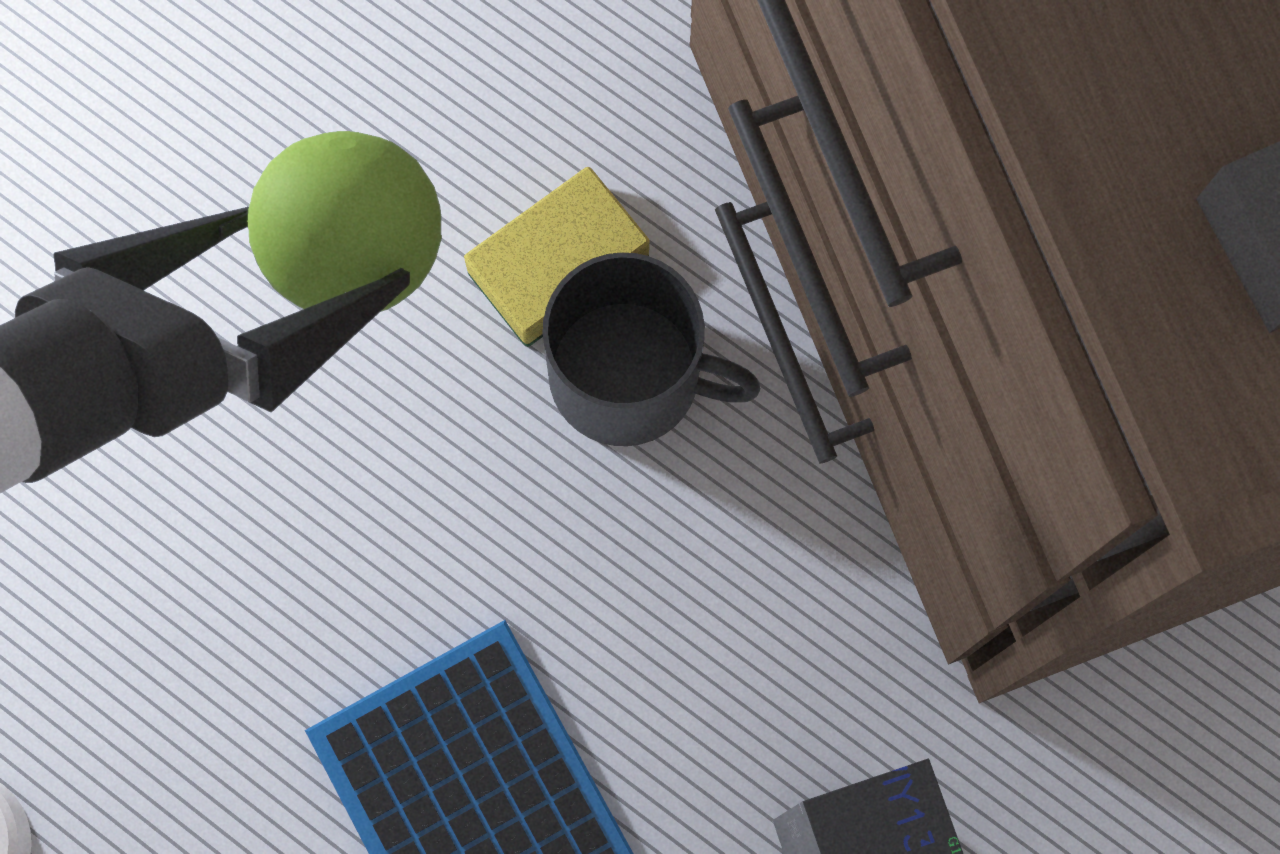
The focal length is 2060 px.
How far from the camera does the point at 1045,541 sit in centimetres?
87.8

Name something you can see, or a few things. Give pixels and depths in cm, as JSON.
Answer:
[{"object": "mug", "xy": [631, 350], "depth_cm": 123.5}]

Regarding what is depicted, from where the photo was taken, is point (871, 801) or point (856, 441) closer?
point (871, 801)

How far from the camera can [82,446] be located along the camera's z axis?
0.76 metres

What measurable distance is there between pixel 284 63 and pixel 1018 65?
0.63 metres

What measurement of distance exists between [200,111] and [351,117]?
9.3 cm

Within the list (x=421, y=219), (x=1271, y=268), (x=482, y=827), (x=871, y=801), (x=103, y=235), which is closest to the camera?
(x=1271, y=268)

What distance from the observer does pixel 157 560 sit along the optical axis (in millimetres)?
1207

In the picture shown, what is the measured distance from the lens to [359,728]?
46.12 inches

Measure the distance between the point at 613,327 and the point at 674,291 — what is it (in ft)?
0.24

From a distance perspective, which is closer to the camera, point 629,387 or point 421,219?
point 421,219

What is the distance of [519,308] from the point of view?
121.1 centimetres

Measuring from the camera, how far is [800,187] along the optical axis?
1.11 metres

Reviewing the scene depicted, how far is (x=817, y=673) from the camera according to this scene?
1.20 m

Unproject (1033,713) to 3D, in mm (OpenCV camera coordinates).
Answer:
(228, 166, 1191)

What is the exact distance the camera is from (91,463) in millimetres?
1220

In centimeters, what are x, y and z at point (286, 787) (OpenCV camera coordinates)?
(-20.2, 20.6, 117.7)

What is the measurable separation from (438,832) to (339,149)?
0.46 meters
